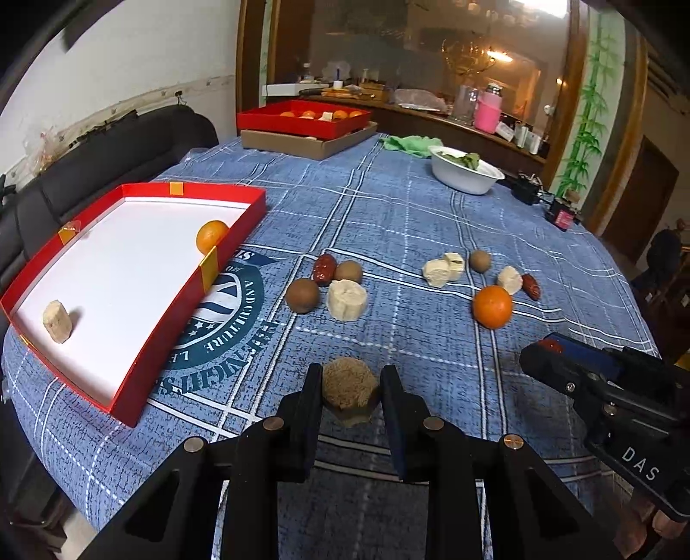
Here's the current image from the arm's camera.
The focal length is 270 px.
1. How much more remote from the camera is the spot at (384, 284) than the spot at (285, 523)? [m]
roughly 0.125 m
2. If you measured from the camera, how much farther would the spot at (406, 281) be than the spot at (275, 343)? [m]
roughly 0.056 m
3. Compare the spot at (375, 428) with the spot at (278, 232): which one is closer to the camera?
the spot at (375, 428)
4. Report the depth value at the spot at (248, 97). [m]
roughly 1.036 m
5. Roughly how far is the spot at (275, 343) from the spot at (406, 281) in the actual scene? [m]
roughly 0.123 m
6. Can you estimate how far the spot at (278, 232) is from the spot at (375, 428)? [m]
roughly 0.205 m
